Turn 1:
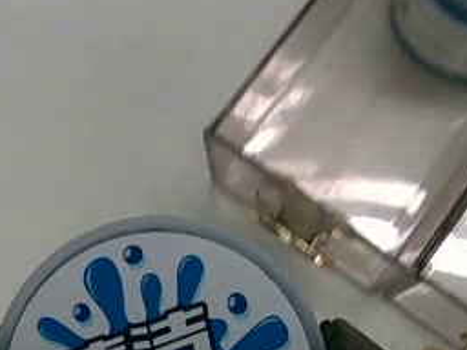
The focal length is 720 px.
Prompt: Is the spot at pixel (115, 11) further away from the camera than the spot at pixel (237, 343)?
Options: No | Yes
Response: Yes

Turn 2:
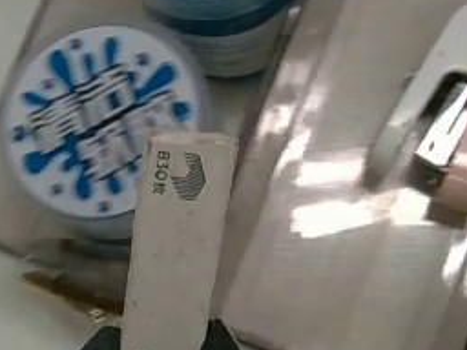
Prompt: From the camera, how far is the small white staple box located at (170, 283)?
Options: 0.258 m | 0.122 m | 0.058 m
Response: 0.122 m

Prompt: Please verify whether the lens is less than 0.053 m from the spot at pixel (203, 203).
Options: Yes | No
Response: No

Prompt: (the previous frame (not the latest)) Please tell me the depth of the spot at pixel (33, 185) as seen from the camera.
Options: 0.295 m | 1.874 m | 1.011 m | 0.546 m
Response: 0.295 m

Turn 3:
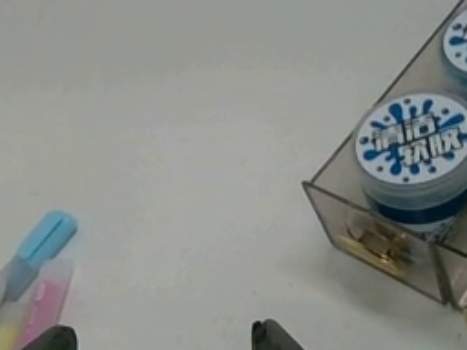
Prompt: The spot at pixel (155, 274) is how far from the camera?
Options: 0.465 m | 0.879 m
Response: 0.465 m

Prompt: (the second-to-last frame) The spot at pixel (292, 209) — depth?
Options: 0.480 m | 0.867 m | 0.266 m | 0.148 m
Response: 0.266 m

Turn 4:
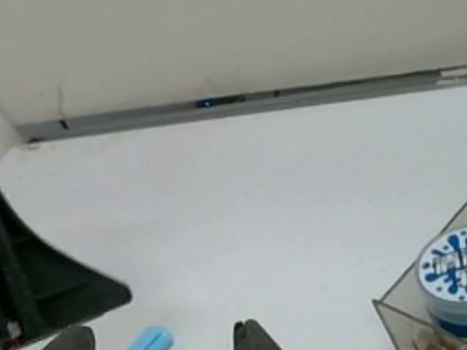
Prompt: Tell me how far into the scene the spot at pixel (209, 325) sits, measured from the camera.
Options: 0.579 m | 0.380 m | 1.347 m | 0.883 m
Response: 0.579 m

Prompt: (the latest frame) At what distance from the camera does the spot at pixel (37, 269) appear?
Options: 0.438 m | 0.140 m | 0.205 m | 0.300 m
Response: 0.438 m

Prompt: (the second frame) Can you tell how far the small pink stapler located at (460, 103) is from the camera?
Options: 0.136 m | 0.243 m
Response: 0.243 m

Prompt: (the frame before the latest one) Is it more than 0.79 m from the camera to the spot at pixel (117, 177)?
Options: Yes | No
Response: No

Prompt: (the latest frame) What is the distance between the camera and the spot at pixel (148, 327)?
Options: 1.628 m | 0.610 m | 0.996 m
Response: 0.610 m

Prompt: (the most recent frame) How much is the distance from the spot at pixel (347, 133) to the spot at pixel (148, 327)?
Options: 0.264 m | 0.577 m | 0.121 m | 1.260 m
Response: 0.264 m

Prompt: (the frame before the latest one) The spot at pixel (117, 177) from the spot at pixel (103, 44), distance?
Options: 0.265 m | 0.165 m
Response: 0.165 m

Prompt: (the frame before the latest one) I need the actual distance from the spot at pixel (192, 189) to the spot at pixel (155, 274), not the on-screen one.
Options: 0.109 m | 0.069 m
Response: 0.069 m

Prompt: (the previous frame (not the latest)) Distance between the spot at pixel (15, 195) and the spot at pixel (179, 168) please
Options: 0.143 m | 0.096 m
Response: 0.143 m

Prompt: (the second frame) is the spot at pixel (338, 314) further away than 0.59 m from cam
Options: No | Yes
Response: No

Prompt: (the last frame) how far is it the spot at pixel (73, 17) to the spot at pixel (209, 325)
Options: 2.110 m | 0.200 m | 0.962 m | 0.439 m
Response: 0.439 m

